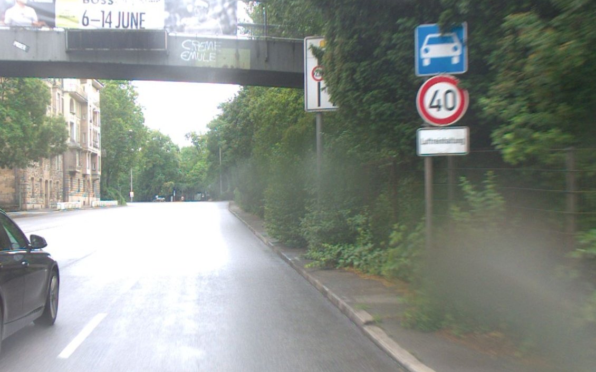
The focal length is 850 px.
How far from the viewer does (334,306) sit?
12.2m

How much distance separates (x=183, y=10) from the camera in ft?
70.0

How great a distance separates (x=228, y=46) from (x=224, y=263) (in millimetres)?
5352

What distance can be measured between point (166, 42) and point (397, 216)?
8849 mm

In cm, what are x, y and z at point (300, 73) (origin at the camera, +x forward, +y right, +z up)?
(2193, 7, 275)

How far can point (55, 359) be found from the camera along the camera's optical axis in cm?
792

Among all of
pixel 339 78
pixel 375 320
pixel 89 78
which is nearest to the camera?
pixel 375 320

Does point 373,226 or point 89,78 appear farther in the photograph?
point 89,78

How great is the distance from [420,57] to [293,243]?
12.8m

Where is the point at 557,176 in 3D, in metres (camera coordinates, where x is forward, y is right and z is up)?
(9.64, 2.84, 0.10)

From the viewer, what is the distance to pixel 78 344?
8896mm

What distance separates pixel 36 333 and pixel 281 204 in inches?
596

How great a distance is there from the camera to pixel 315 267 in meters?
16.4

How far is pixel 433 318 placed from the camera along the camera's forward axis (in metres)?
9.69

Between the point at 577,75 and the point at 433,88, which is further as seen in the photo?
the point at 433,88

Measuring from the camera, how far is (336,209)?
17.6 m

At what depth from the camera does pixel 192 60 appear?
70.3ft

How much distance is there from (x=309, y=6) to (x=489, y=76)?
2.93 m

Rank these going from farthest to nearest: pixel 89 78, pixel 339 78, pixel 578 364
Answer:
pixel 89 78, pixel 339 78, pixel 578 364

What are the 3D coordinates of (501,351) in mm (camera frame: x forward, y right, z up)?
(8363, 1950, -1517)

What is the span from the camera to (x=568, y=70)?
8.69 metres

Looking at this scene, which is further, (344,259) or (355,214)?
(355,214)

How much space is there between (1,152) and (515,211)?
231 feet
